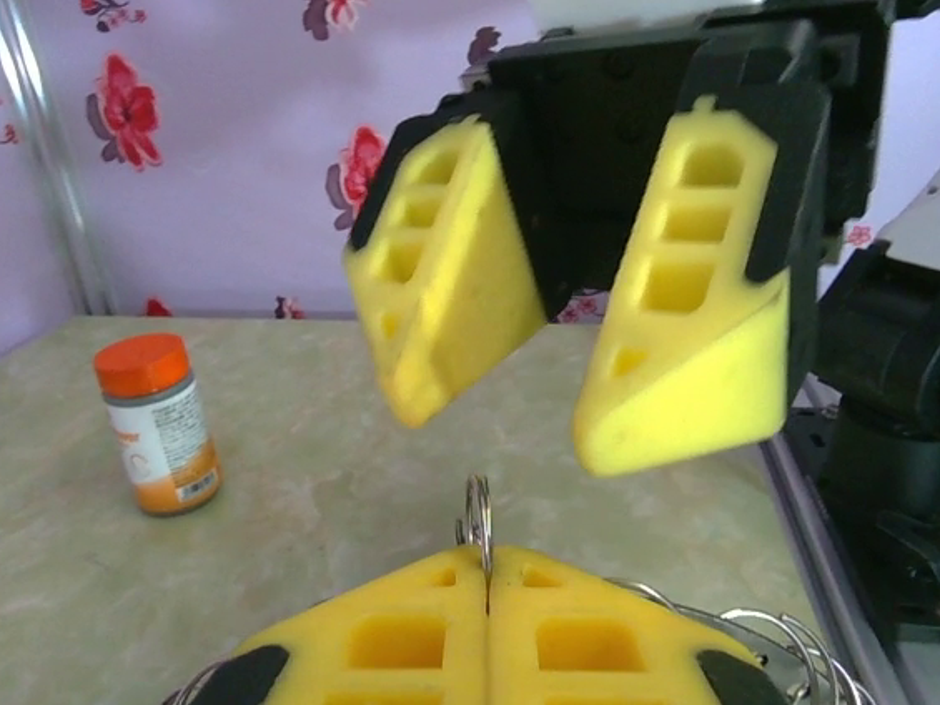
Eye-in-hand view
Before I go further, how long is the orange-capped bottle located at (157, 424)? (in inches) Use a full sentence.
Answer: End to end, the orange-capped bottle located at (157, 424) spans about 4.5 inches.
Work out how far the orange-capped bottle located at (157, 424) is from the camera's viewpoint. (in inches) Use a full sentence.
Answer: The orange-capped bottle located at (157, 424) is at a depth of 15.4 inches.
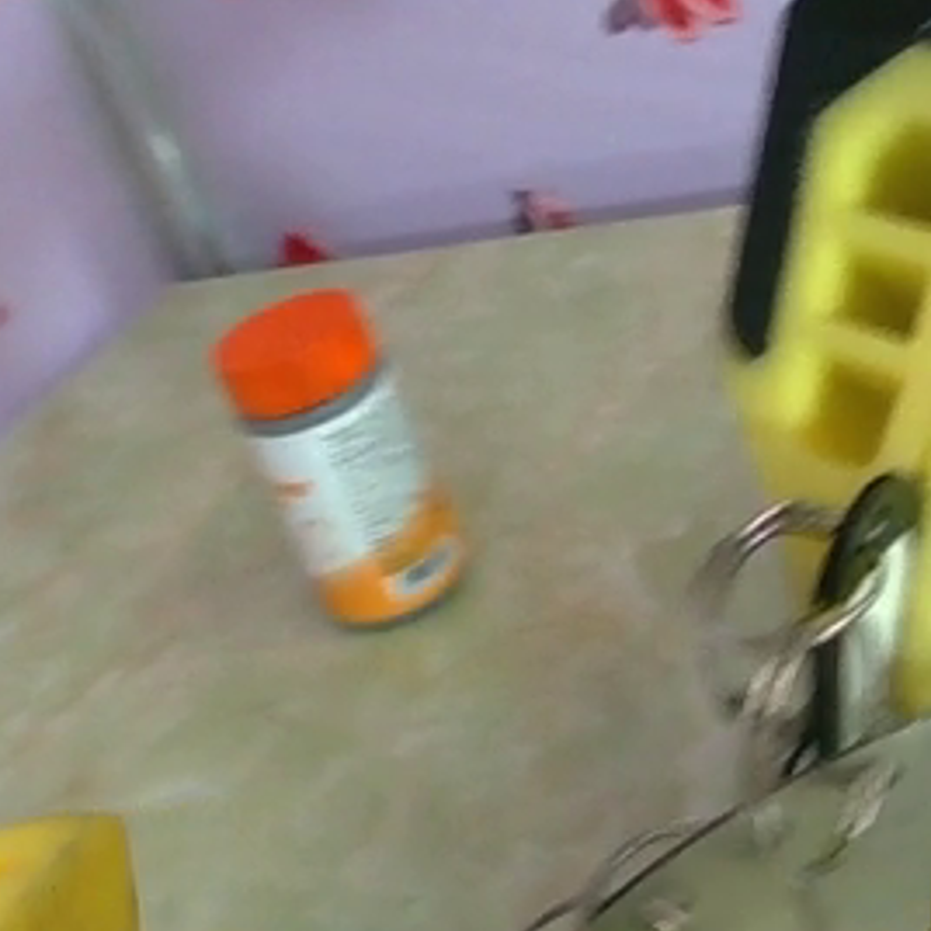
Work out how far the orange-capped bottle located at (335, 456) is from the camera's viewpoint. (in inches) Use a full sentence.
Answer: The orange-capped bottle located at (335, 456) is at a depth of 17.3 inches.
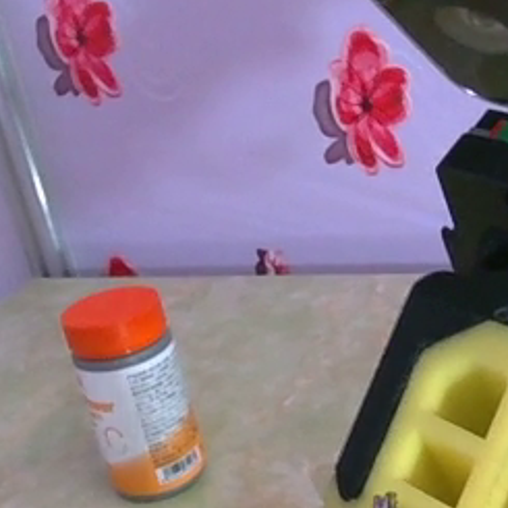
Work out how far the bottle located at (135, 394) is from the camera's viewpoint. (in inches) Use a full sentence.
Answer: The bottle located at (135, 394) is at a depth of 16.4 inches.
